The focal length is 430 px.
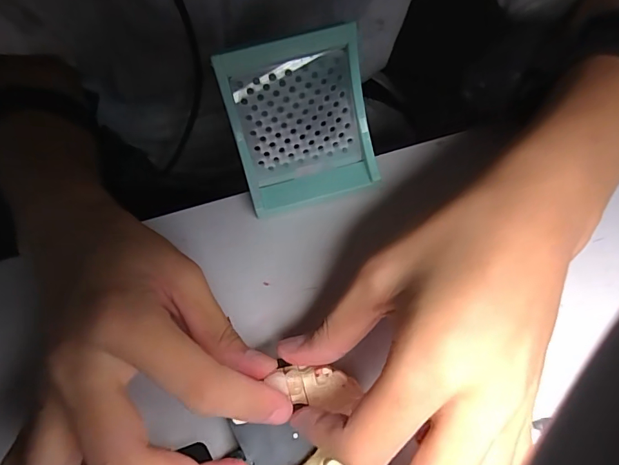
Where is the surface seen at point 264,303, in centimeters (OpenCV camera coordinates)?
(-2.5, 4.0, 24.1)

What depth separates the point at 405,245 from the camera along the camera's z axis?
17.5cm

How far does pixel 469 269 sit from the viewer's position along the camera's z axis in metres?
0.16

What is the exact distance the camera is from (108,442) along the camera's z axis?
149 mm

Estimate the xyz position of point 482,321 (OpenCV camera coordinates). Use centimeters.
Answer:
(6.0, 3.1, 14.9)

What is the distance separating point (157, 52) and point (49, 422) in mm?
318

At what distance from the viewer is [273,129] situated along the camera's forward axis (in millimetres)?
244

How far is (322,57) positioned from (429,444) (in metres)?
0.19

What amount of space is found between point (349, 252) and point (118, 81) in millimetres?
324

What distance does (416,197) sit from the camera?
27.8cm

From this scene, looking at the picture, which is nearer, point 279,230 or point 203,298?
point 203,298

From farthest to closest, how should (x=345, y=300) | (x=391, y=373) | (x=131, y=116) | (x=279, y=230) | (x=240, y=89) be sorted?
(x=131, y=116) > (x=279, y=230) > (x=240, y=89) > (x=345, y=300) > (x=391, y=373)

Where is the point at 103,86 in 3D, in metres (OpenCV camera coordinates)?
(-0.212, -0.150, 0.441)

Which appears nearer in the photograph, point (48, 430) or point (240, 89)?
point (48, 430)

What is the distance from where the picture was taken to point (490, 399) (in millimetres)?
141

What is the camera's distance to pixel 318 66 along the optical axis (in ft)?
0.76

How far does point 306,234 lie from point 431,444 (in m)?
0.14

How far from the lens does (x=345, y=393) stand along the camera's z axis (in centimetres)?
19.8

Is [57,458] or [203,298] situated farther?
[203,298]

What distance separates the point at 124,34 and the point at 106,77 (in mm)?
71

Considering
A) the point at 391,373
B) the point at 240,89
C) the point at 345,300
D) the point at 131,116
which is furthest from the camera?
the point at 131,116

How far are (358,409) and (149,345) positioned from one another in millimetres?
80

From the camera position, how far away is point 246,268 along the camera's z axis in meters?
0.25
